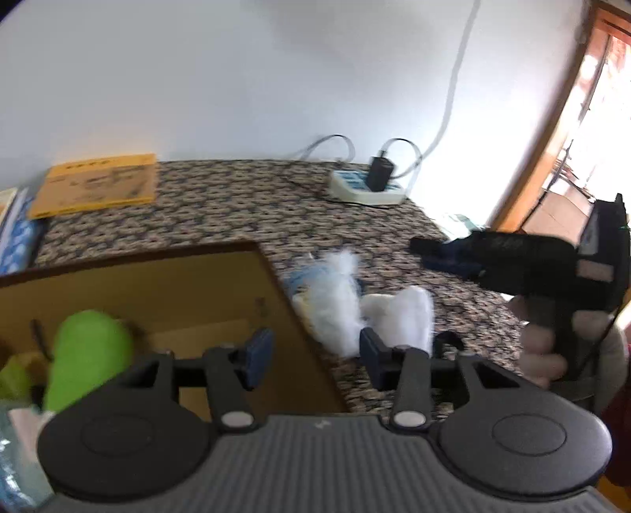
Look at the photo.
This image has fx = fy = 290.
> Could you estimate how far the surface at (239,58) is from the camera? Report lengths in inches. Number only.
18.3
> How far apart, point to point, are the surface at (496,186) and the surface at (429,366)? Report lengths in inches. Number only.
56.1
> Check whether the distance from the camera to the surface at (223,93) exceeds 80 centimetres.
nope
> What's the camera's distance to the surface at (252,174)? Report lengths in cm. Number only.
58.3
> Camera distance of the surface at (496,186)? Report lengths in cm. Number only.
120.5
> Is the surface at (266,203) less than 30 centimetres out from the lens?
nope
